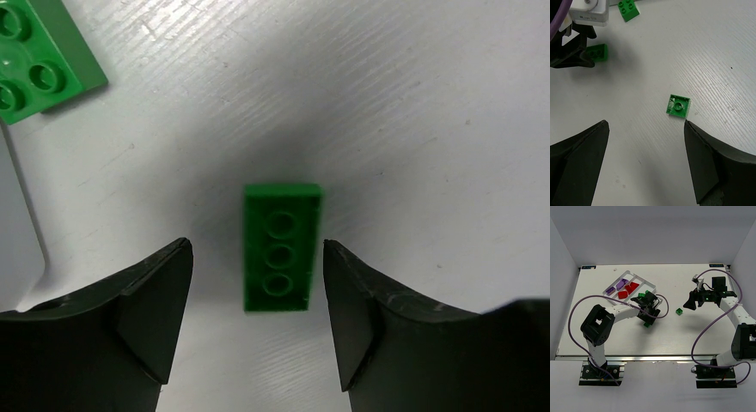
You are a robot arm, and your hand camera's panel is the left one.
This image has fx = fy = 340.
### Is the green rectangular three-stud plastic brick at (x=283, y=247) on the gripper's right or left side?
Right, that's it.

